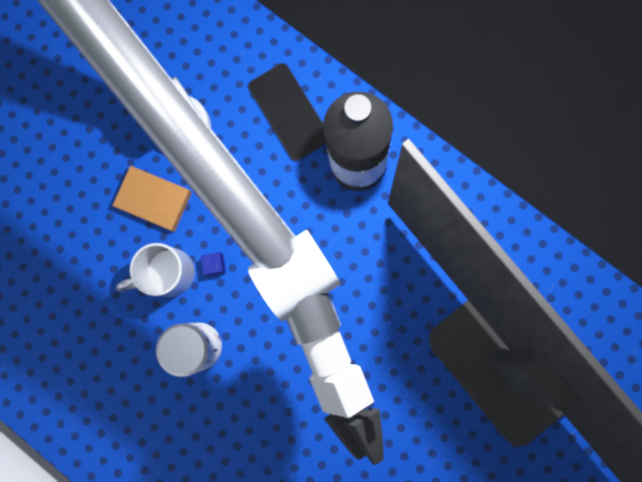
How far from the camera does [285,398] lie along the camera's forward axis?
1.091 meters

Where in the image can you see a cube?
(213, 263)

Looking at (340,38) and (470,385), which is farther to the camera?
(340,38)

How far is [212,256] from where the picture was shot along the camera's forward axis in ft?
3.573

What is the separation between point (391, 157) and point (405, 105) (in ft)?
3.077

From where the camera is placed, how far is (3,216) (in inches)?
45.11

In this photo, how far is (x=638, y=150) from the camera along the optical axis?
6.447ft

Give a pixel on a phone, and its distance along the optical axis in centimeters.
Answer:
(288, 112), 112.8 centimeters

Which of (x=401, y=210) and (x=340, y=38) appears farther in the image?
(x=340, y=38)

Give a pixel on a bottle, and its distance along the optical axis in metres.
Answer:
(358, 139), 0.855 metres

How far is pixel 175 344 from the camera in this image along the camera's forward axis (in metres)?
0.999

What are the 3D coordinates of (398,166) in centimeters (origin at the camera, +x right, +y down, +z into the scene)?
(8.3, -8.0, 75.8)

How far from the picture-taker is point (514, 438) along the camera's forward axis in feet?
3.467

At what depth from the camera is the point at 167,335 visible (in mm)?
1001

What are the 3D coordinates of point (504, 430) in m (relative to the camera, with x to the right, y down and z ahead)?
(0.274, 0.283, 1.059)

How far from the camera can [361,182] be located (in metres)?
1.044

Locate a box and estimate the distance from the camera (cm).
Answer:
(152, 198), 111.1 cm

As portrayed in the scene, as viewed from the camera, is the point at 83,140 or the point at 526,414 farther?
the point at 83,140

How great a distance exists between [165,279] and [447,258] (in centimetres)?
46.0

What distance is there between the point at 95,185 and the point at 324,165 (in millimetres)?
371

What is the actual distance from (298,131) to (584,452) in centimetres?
65.5
